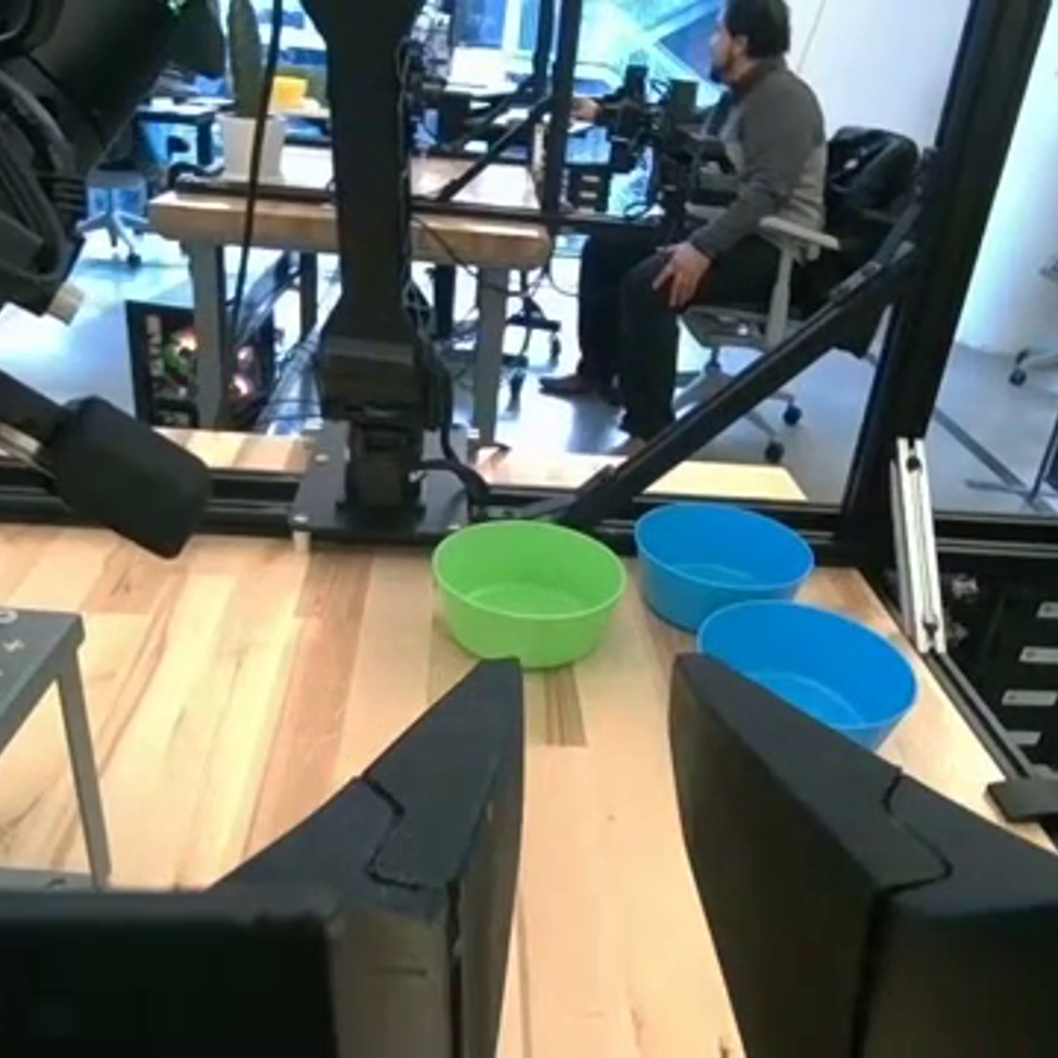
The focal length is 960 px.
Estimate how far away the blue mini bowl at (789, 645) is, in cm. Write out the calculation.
Physical size ≈ 11.2 cm
Edge pixels: (727, 611), (905, 708)
Size in pixels = √((905 - 727)² + (708 - 611)²) = 203 px
Distance from the camera = focal length · physical size / size in pixels = 960 · 11.2 / 203 = 53.0 cm
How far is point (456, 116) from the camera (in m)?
2.597
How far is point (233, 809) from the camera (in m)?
0.452
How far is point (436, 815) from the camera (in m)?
0.068
